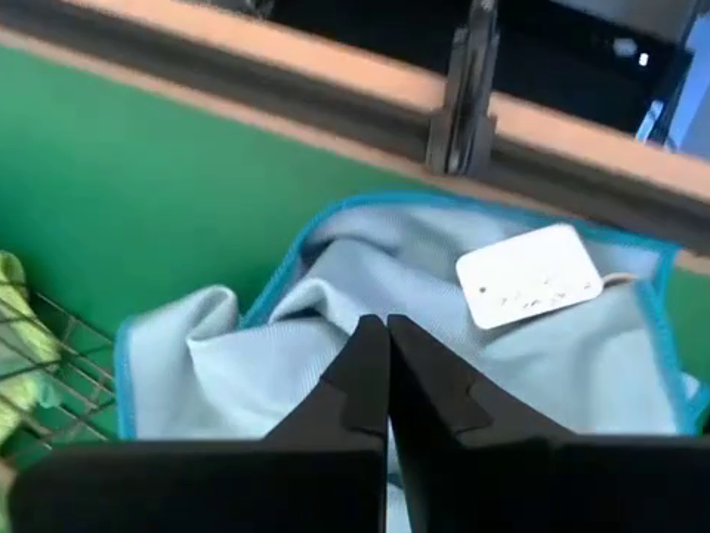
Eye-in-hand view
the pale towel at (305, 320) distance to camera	17 cm.
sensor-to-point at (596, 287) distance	18 cm.
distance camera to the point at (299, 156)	21 cm.
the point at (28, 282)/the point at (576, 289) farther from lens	The point at (28, 282).
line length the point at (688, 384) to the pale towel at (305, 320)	17 cm.
